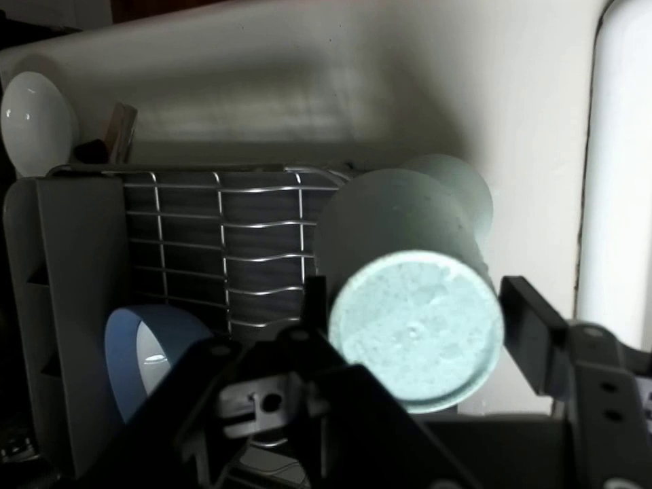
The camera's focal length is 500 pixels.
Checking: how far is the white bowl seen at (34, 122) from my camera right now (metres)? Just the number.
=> 0.628
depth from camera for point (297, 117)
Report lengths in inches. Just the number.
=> 19.0
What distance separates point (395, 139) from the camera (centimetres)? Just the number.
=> 44.1
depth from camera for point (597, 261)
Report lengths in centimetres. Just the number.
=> 37.6
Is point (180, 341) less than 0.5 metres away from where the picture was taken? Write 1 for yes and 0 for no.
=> 1
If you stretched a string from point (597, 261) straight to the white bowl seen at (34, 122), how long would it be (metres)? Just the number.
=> 0.645
